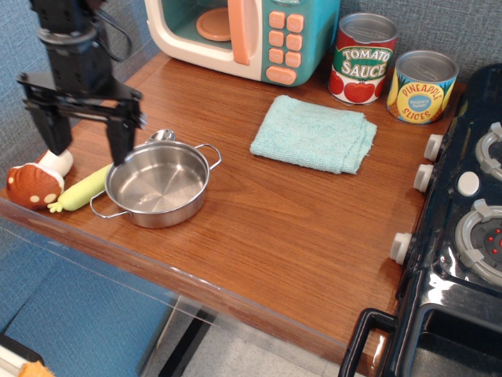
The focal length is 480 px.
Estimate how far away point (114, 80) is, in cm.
38.3
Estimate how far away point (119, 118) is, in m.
0.370
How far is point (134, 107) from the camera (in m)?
0.374
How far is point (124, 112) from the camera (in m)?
0.374
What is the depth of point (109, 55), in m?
0.387
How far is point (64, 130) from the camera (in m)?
0.415
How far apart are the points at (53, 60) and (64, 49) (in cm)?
1.5
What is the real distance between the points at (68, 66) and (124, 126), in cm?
5.9
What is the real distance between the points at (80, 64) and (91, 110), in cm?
4.3
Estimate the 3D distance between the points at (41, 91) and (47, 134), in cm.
3.5
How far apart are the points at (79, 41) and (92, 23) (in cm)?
2.7
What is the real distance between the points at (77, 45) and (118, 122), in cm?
6.4
